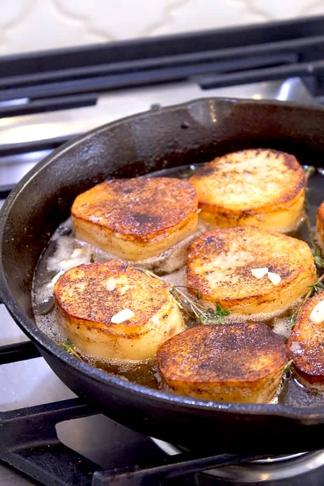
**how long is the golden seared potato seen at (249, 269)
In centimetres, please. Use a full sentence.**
The estimated length of the golden seared potato seen at (249, 269) is 6.2 centimetres.

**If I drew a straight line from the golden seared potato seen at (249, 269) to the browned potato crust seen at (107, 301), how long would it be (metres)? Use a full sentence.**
As the crow flies, the golden seared potato seen at (249, 269) to the browned potato crust seen at (107, 301) is 0.072 metres.

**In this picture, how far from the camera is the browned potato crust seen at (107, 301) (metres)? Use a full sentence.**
In this image, the depth of the browned potato crust seen at (107, 301) is roughly 0.442 metres.

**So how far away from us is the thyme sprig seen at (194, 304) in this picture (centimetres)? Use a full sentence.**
The camera sees the thyme sprig seen at (194, 304) at a depth of 45.3 centimetres.

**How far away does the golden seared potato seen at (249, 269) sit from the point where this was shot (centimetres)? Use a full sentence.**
The distance from the camera to the golden seared potato seen at (249, 269) is 46.1 centimetres.

